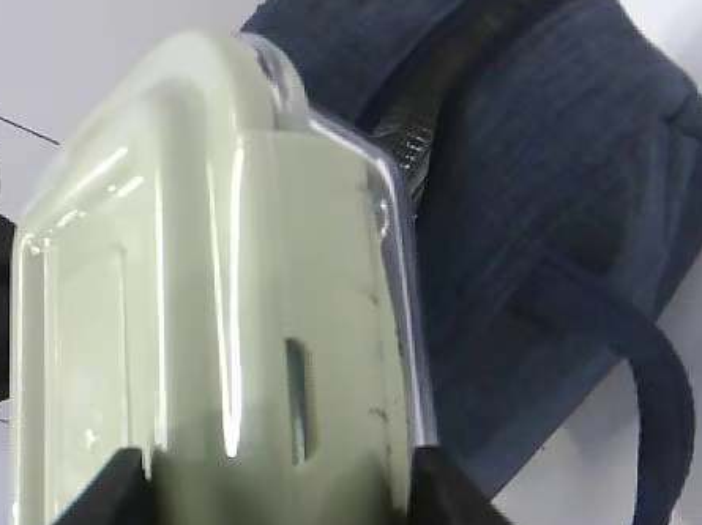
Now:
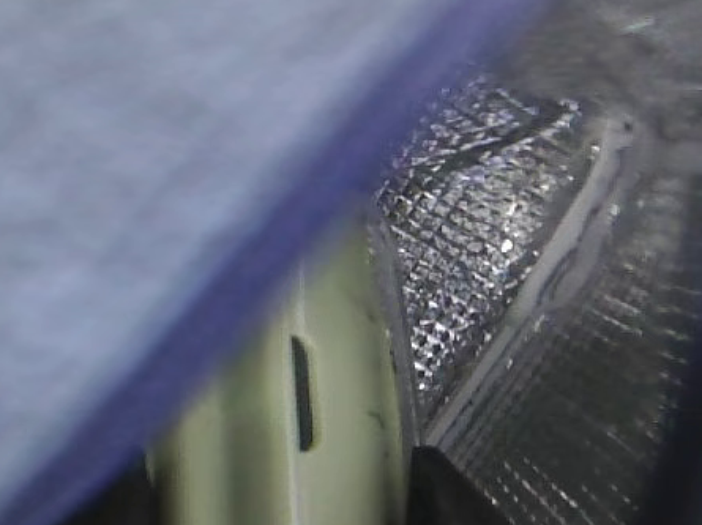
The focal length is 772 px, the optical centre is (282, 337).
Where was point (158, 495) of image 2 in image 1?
on the gripper
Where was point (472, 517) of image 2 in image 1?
on the gripper
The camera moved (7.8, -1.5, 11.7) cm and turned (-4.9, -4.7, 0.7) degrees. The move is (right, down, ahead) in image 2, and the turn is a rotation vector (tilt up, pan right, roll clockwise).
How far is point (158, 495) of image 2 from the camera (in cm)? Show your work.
Same point in image 1: it moves with the camera, so can't triangulate
Estimated depth ≈ 10.7 cm
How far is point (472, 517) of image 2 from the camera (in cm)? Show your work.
Same point in image 1: it moves with the camera, so can't triangulate
Estimated depth ≈ 9.5 cm
